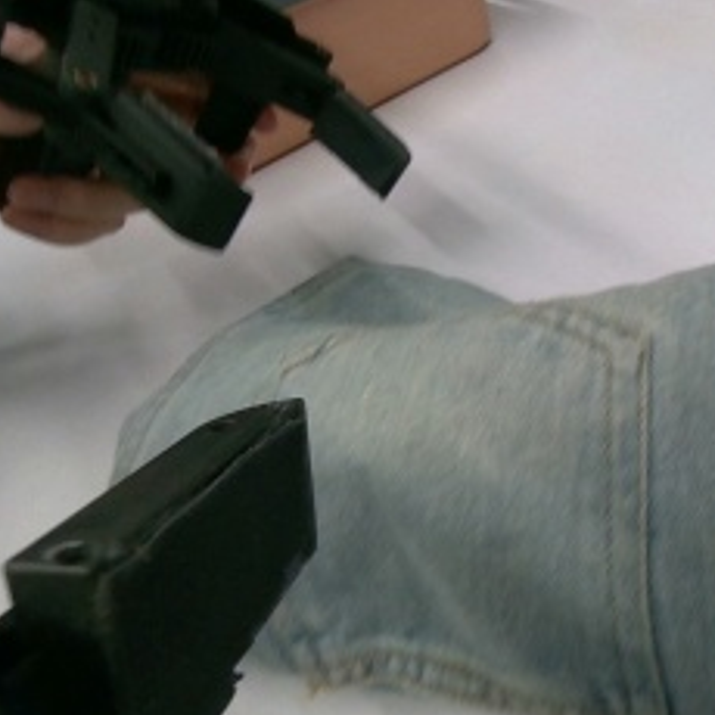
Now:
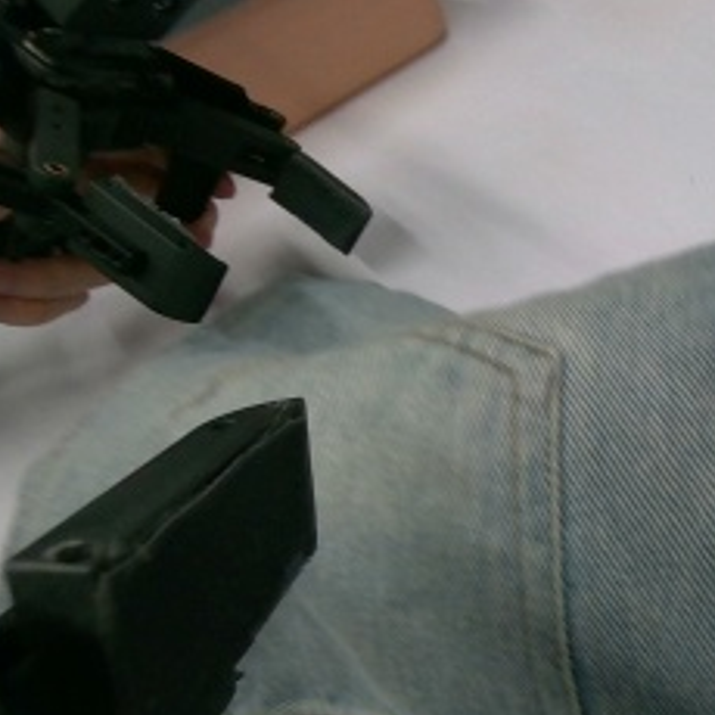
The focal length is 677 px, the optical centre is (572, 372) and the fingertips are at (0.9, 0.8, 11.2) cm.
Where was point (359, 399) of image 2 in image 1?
[465, 364]
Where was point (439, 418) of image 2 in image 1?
[540, 384]
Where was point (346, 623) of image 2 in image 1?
[444, 560]
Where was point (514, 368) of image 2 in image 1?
[607, 345]
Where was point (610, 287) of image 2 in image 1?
[687, 283]
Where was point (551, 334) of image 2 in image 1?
[639, 319]
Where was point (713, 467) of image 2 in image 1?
out of view
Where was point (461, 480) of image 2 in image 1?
[559, 438]
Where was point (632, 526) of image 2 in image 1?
[709, 485]
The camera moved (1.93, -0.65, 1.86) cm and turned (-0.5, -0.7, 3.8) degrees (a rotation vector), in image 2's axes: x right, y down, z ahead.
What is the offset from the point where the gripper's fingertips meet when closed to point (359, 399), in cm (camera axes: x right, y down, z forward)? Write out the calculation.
Same point in image 1: (465, 364)
Lens distortion: small
With the camera's turn undone = (465, 364) rotated by (0.5, 0.7, -3.8) degrees = (473, 365)
Disparity in x = 473 - 359 = 114 px
Pixels from centre = 473 - 572 = -99 px
Depth = (focal length · move right - pixels from centre · move ahead) / disparity = (677 · 1.93 - (-99) · 1.86) / 114 = (1306.61 - (-184.14)) / 114 = 1490.75 / 114 = 13.1 cm
Right of the camera = (x - centre x) · depth / focal length = (359 - 572) · 13.1 / 677 = -4.1 cm
Down from the camera = (y - centre y) · depth / focal length = (399 - 372) · 13.1 / 677 = 0.5 cm
Offset = (right, down, depth) - fingertips = (-4.1, 0.5, 13.1) - (0.9, 0.8, 11.2) = (-5.0, -0.3, 1.9) cm
Between the fingers? no
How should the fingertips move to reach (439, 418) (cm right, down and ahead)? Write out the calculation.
Same point in image 1: (540, 384)
Lens distortion: small
With the camera's turn undone = (540, 384) rotated by (0.5, 0.7, -3.8) degrees = (549, 380)
Disparity in x = 549 - 439 = 110 px
Pixels from centre = 549 - 572 = -23 px
Depth = (focal length · move right - pixels from centre · move ahead) / disparity = (677 · 1.93 - (-23) · 1.86) / 110 = (1306.61 - (-42.78)) / 110 = 1349.39 / 110 = 12.3 cm
Right of the camera = (x - centre x) · depth / focal length = (439 - 572) · 12.3 / 677 = -2.4 cm
Down from the camera = (y - centre y) · depth / focal length = (418 - 372) · 12.3 / 677 = 0.8 cm
Offset = (right, down, depth) - fingertips = (-2.4, 0.8, 12.3) - (0.9, 0.8, 11.2) = (-3.3, 0.0, 1.1) cm
Between the fingers? maybe
